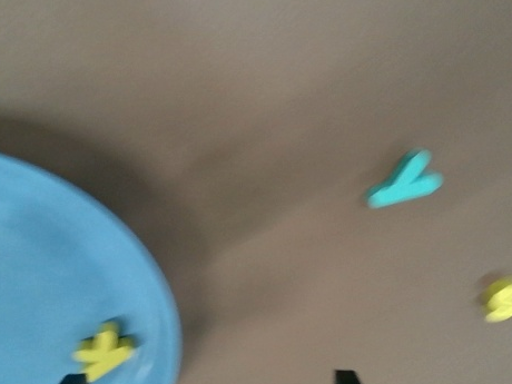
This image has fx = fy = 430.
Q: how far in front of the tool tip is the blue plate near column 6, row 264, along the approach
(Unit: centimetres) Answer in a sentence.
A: Ignoring sideways offset, the blue plate near column 6, row 264 is ahead of the fingertips along the tool axis by 4.0 cm.
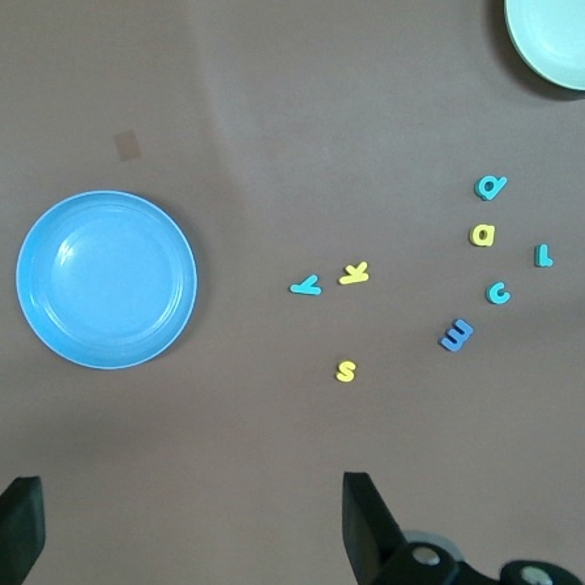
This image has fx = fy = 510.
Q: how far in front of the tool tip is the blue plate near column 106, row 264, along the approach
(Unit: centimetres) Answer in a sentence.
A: Ignoring sideways offset, the blue plate near column 106, row 264 is ahead of the fingertips along the tool axis by 41.8 cm.
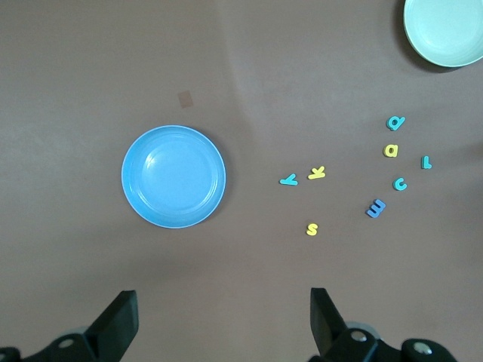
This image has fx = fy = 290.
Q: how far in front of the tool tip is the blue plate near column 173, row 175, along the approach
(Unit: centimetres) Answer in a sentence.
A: Ignoring sideways offset, the blue plate near column 173, row 175 is ahead of the fingertips along the tool axis by 41.8 cm.
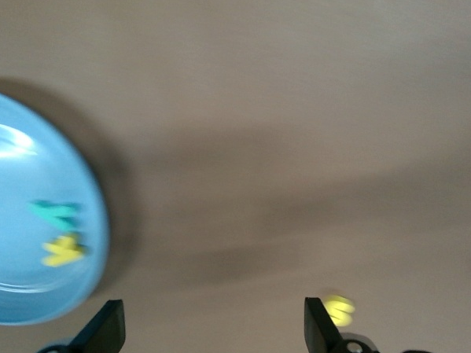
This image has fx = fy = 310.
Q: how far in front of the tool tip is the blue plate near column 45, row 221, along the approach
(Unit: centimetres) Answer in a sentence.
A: Ignoring sideways offset, the blue plate near column 45, row 221 is ahead of the fingertips along the tool axis by 8.6 cm.
